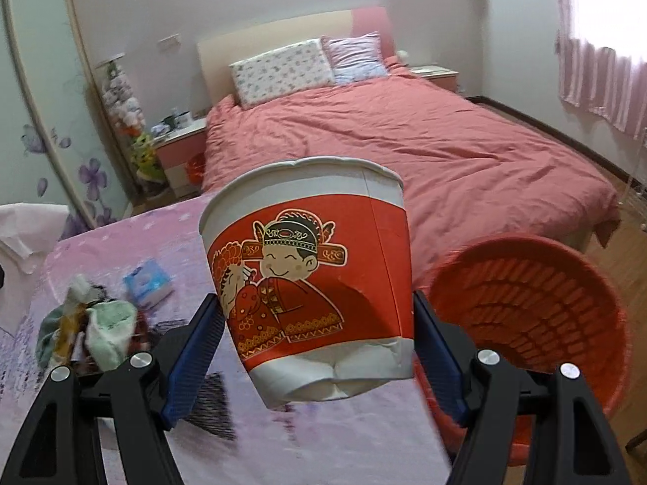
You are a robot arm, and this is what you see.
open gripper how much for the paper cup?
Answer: ~2.7 inches
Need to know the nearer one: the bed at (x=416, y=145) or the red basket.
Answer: the red basket
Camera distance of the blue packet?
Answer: ~12.9 inches
